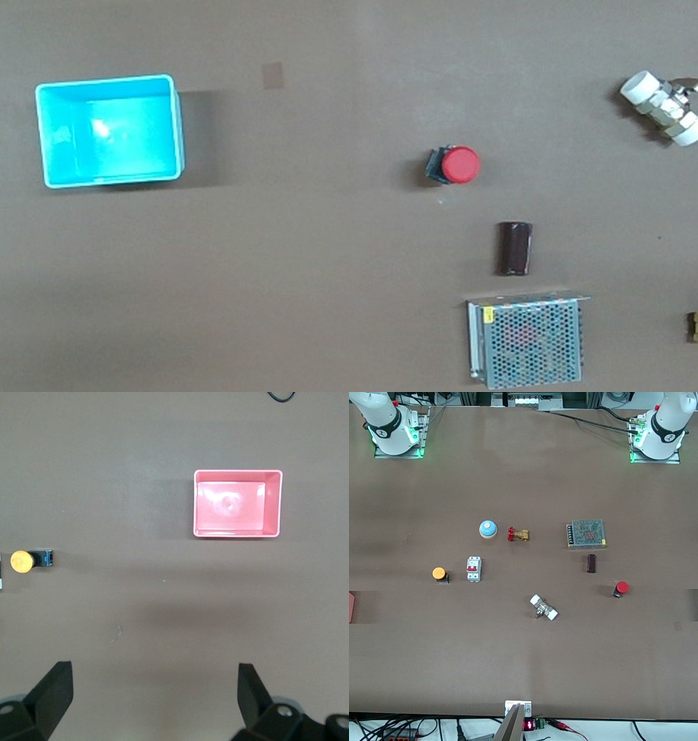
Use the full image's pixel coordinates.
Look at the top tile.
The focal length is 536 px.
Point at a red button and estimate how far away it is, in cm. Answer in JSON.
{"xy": [459, 165], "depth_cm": 54.7}
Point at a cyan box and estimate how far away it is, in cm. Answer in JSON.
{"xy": [108, 131], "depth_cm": 61.9}
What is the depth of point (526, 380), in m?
0.625
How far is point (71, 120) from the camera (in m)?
0.606
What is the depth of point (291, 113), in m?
0.618
